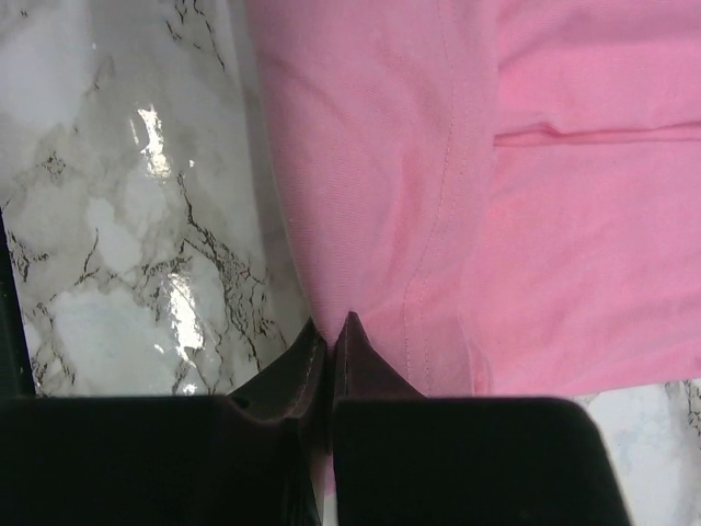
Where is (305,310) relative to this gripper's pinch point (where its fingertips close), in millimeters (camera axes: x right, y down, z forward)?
(-13, -2, 21)

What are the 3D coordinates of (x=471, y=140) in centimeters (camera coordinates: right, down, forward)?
(4.4, -4.7, 16.1)

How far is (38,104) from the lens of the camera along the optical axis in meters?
0.14

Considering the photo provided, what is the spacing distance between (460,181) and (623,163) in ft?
0.25

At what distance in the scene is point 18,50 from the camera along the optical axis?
5.61 inches

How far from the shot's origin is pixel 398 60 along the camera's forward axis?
149mm

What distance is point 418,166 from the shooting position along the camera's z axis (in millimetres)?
157

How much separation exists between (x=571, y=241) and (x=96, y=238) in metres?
0.18

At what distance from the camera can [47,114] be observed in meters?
0.15

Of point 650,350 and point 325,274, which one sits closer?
point 325,274

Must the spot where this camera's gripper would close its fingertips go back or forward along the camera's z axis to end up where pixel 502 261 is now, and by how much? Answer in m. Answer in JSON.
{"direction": "forward", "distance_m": 0.026}

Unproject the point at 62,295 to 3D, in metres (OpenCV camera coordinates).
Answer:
(-0.105, 0.011, 0.154)

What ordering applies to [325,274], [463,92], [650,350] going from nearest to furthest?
1. [325,274]
2. [463,92]
3. [650,350]

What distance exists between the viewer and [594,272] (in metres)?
0.18

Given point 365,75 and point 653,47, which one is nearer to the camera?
point 365,75

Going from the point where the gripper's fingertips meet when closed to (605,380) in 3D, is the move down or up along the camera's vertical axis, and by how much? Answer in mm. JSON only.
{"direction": "down", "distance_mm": 32}

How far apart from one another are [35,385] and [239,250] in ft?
0.29

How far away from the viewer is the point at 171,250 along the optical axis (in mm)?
159

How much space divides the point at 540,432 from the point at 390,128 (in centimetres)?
13.3

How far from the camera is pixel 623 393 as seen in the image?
20.1 cm

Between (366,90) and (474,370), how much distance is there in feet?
0.38

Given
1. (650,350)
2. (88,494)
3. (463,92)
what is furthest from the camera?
(650,350)

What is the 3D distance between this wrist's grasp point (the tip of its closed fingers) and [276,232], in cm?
4.2

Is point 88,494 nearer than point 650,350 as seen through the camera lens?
Yes

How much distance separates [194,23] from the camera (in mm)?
150

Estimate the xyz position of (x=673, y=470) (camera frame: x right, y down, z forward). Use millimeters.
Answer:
(159, 102, 211)

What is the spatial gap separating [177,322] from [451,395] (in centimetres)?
11.1
